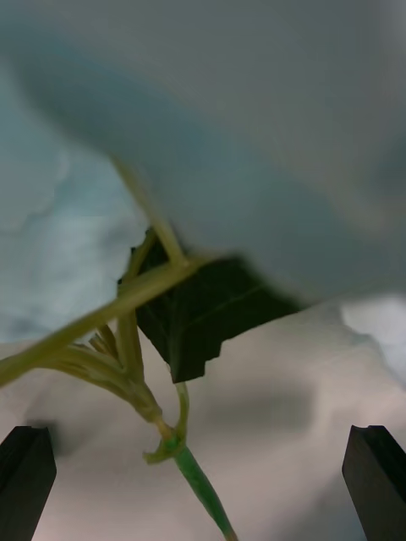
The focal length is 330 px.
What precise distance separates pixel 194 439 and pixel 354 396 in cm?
5.9

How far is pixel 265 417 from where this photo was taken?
0.11 m

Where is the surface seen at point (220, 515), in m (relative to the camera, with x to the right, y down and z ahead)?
(0.007, 0.093, 0.124)

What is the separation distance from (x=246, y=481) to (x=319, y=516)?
39 millimetres

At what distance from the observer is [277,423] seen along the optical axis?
4.56 inches

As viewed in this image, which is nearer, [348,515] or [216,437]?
[216,437]

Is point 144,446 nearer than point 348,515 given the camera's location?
Yes

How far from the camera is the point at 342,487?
12.9cm

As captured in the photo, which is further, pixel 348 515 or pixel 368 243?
pixel 348 515

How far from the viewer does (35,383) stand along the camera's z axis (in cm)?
9.3

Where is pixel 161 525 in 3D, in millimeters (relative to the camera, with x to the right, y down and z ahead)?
(-15, 95, 122)

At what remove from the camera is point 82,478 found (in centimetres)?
11.1

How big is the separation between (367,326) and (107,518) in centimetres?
11.3

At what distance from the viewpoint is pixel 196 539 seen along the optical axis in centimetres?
12.6

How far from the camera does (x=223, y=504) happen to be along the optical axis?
0.12m

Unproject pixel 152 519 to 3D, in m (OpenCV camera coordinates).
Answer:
(-0.018, 0.091, 0.120)

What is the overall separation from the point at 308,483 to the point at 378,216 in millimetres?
102

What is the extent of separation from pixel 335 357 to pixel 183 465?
65 mm

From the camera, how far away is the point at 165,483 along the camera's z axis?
117 millimetres

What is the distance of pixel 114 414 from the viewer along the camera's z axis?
106 millimetres
